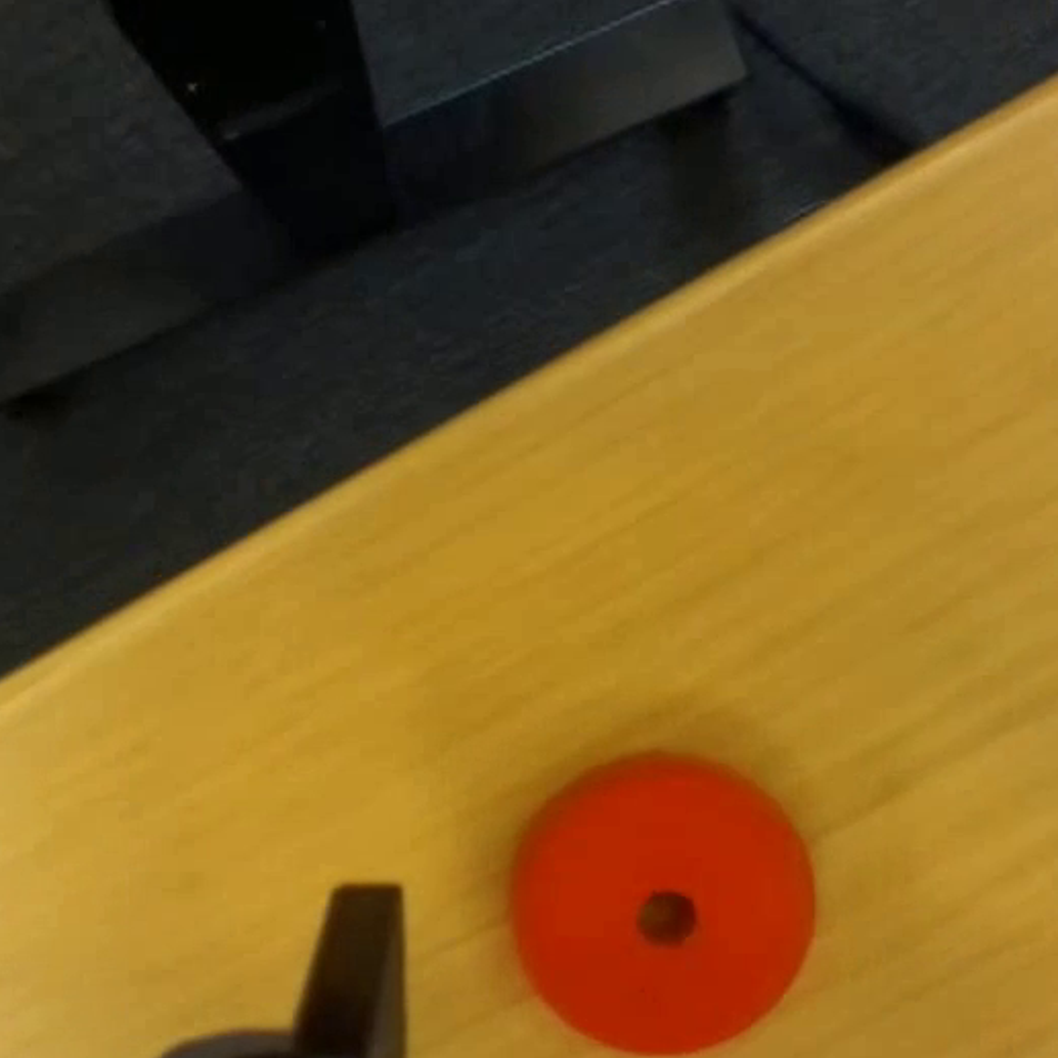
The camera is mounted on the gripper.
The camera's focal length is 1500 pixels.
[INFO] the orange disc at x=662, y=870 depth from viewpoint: 17.9 cm
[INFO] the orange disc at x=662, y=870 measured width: 3.6 cm
